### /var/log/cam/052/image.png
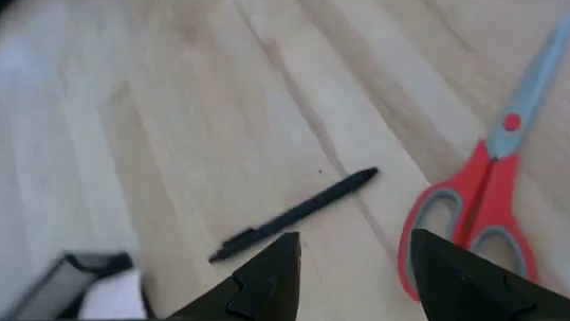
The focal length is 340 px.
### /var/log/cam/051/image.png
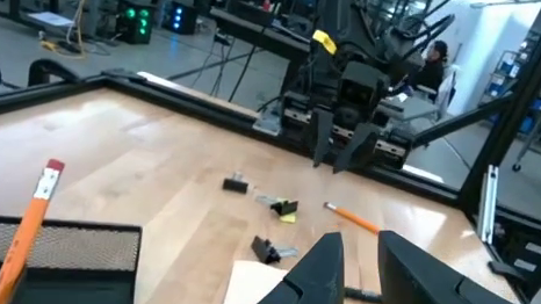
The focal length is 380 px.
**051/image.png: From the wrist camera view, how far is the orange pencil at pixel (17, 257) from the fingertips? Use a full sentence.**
Measured at the fingertips, my distance to the orange pencil at pixel (17, 257) is 14.8 cm.

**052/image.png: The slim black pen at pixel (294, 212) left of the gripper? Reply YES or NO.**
YES

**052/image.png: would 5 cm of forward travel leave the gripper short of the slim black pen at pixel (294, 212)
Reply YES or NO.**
YES

